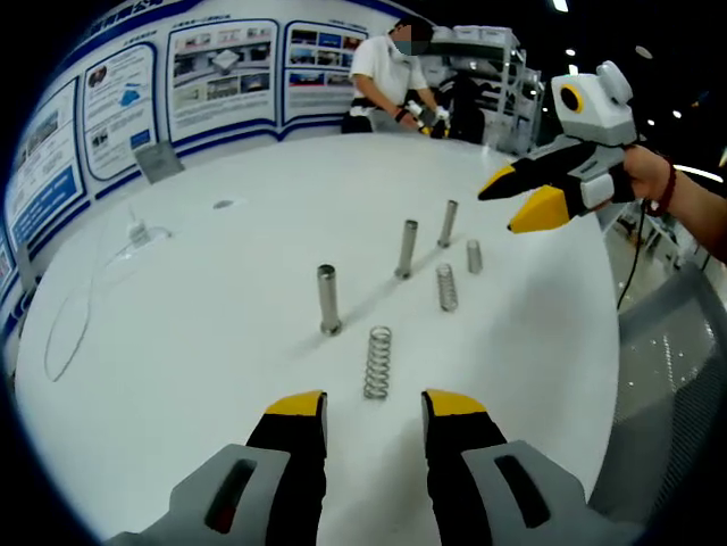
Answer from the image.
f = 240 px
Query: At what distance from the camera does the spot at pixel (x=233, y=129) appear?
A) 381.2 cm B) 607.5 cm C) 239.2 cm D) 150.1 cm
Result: D)
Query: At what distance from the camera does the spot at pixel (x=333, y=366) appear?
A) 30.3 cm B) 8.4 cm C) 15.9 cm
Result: C)
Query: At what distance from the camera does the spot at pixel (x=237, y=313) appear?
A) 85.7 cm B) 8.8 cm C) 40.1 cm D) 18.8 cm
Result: D)
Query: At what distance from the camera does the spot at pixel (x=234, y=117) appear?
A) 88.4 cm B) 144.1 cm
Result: B)
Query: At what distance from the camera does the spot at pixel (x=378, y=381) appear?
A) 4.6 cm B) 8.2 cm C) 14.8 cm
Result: C)
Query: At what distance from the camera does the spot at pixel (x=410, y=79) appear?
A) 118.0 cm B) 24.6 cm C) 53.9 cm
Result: A)
